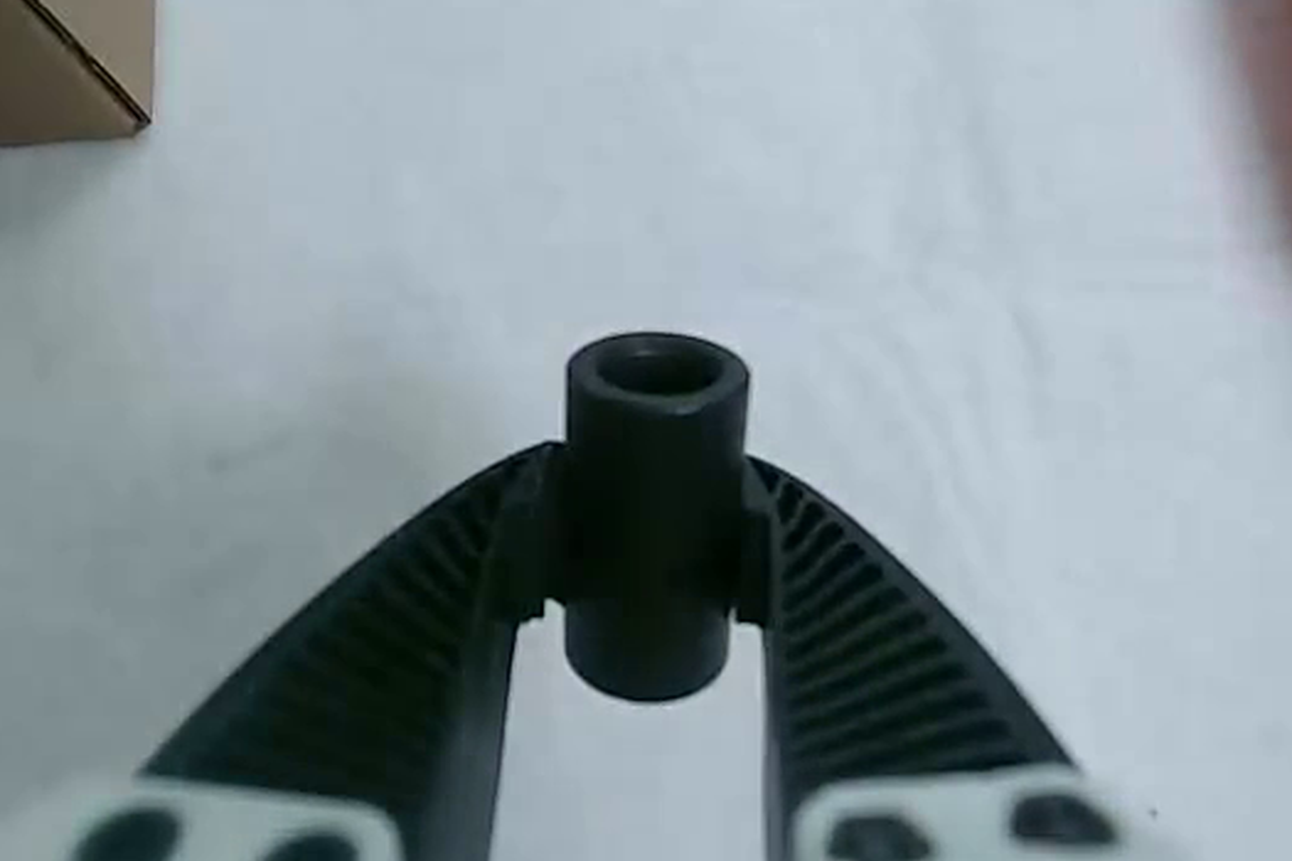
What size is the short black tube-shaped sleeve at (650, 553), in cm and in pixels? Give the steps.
Actual size: about 4.3 cm
Endpoints: (646, 700), (658, 336)
Size in pixels = sqrt((658 - 646)^2 + (700 - 336)^2) = 364 px
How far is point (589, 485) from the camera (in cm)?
12.4
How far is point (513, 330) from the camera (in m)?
0.204
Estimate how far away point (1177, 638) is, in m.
0.188
